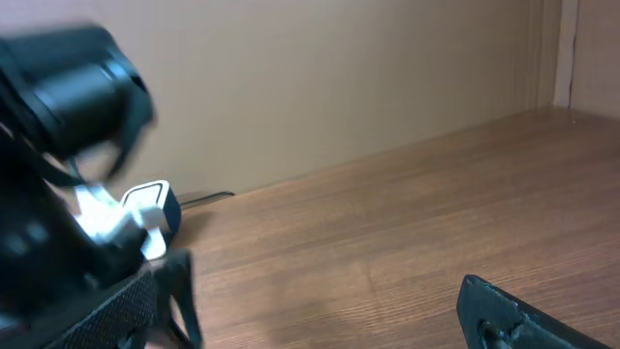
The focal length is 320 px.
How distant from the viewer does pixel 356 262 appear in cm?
37.3

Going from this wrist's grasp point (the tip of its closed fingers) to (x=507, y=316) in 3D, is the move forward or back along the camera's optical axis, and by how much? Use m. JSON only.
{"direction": "back", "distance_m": 0.023}

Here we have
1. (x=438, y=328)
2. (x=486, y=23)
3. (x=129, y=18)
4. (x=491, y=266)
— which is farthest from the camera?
(x=486, y=23)

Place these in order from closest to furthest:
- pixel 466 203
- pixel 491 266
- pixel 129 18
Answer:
pixel 491 266 < pixel 466 203 < pixel 129 18

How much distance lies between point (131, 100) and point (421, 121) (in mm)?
567

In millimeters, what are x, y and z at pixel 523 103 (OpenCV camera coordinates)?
(445, -144, 641)

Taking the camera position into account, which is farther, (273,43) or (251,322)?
(273,43)

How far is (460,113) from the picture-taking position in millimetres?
634

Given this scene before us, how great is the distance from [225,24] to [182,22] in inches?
2.70

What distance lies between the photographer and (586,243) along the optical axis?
31.1cm

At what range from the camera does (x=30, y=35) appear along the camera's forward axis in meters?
0.154

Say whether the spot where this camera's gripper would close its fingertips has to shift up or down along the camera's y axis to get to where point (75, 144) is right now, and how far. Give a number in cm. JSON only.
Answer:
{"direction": "up", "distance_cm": 4.9}

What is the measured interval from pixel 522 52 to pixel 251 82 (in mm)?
520

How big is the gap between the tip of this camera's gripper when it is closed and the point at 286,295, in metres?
0.281

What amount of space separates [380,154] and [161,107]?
1.396 feet

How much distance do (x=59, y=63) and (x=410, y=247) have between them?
35.7 centimetres

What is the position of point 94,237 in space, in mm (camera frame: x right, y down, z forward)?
(-127, 39, 186)

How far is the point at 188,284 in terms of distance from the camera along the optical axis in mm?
196

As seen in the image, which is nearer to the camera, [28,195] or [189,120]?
[28,195]

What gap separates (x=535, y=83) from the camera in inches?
24.65

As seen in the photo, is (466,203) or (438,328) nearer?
(438,328)

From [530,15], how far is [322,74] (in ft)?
1.308

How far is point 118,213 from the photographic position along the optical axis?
23.3 cm

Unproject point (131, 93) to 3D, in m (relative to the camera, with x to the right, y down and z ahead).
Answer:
(-0.099, -0.045, 0.175)

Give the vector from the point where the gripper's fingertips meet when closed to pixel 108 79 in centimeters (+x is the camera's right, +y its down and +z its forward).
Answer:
(-10.7, -8.6, 7.3)

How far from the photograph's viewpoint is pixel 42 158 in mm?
159

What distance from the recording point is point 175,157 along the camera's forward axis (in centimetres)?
60.6
